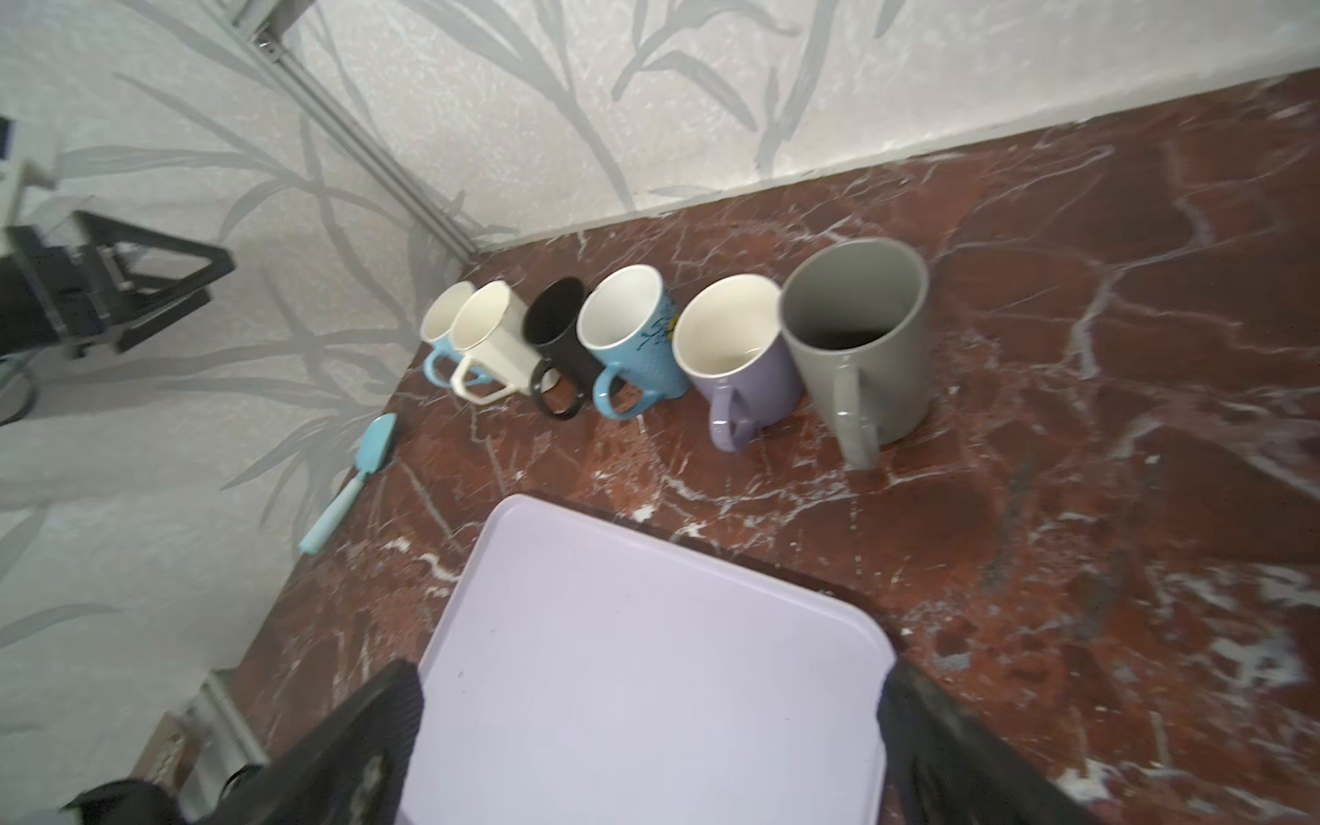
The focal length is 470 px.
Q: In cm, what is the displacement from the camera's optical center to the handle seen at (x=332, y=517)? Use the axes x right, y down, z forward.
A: [-42.5, 12.9, 63.7]
